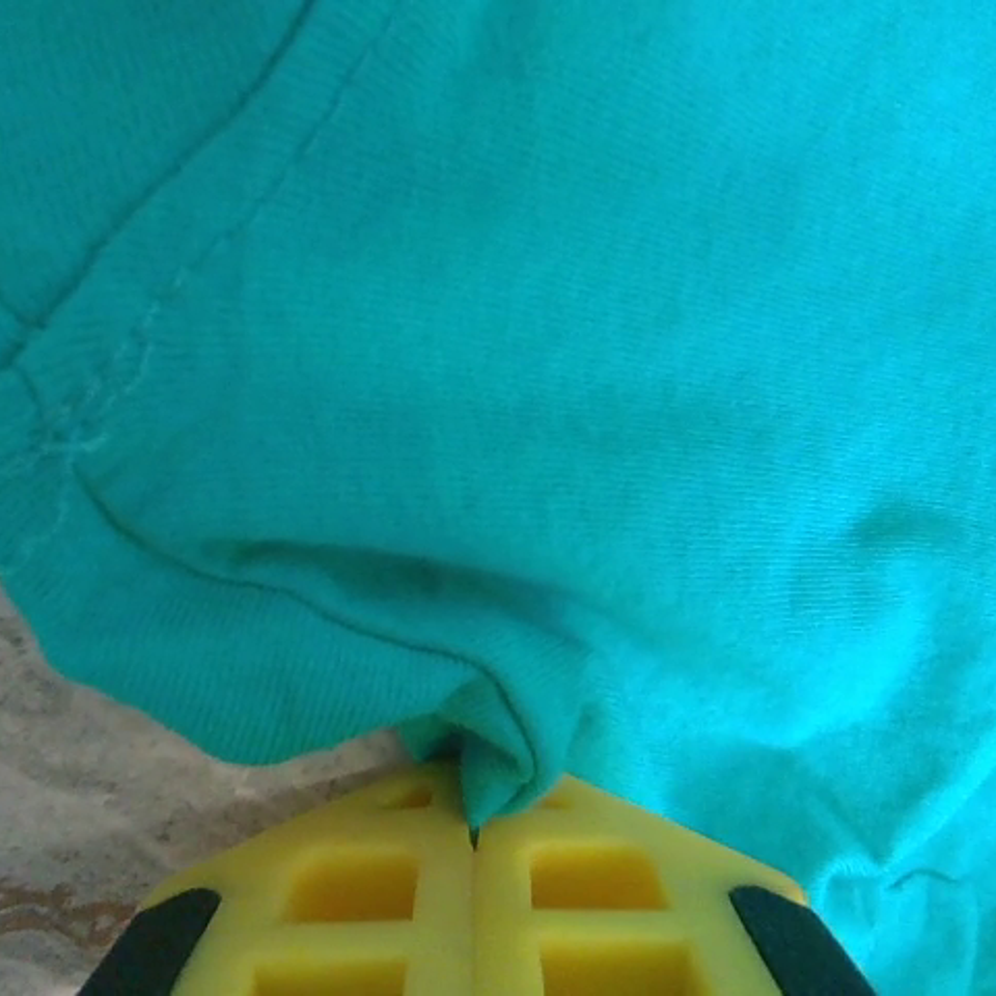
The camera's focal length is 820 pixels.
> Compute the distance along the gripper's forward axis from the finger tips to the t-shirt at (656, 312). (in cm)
0.7 cm.
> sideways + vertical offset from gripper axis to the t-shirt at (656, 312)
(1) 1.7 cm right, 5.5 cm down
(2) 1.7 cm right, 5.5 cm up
2
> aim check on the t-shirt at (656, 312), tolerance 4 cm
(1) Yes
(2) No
2
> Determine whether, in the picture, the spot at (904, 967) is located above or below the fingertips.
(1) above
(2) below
2
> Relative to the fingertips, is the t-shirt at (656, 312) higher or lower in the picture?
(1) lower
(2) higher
2
